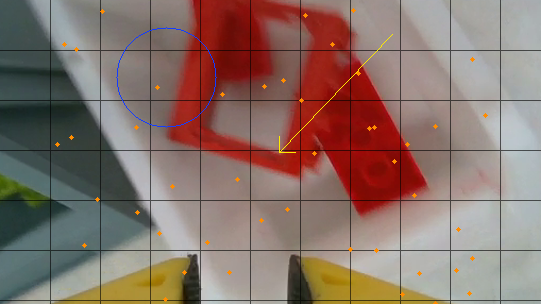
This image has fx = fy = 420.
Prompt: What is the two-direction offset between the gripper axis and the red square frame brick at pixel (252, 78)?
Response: 6 mm to the right and 2 mm up

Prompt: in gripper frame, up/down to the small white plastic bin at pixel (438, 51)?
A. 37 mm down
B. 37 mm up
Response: B

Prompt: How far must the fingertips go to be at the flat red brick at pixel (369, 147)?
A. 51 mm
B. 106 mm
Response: B

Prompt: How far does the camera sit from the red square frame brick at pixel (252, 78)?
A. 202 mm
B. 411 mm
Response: A

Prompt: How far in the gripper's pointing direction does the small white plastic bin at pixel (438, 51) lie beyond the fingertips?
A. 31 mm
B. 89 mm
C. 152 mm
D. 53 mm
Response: D

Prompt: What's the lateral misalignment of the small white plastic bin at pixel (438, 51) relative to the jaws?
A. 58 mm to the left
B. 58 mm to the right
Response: B

